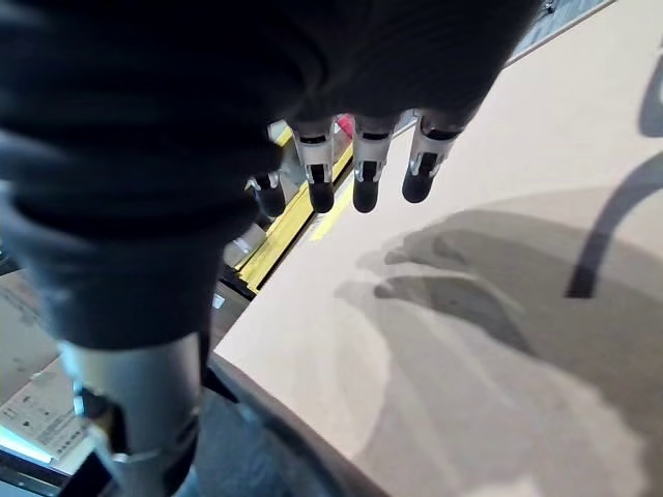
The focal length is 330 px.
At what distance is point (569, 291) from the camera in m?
0.088

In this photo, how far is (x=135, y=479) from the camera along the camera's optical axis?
83 mm

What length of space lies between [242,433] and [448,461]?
7.8cm

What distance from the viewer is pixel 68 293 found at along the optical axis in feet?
0.204

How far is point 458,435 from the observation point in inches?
3.30

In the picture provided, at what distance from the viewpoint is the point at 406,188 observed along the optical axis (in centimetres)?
14.7

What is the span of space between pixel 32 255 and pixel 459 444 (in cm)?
10.0

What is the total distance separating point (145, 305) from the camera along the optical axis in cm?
6.7

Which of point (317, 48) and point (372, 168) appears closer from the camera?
point (317, 48)

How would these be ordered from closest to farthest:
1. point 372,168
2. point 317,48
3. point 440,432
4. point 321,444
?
point 317,48 < point 440,432 < point 321,444 < point 372,168

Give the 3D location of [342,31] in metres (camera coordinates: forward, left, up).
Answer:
(0.061, -0.005, 0.043)

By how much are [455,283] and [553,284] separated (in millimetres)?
34

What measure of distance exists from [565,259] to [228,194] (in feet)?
0.313

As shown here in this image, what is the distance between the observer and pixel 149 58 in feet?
0.154

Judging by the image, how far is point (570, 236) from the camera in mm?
99

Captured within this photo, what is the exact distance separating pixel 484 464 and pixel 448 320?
4.7 centimetres

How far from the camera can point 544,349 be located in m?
0.082

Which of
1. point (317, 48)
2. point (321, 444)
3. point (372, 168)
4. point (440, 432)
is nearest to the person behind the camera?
point (317, 48)

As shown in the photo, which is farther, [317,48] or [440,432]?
[440,432]

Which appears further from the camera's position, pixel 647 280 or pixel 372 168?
pixel 372 168

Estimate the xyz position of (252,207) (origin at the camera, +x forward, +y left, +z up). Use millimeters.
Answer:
(71, 14, 12)

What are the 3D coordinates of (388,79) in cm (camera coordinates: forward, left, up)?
(7.5, -1.7, 4.2)

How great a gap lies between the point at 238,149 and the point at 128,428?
6.9 centimetres
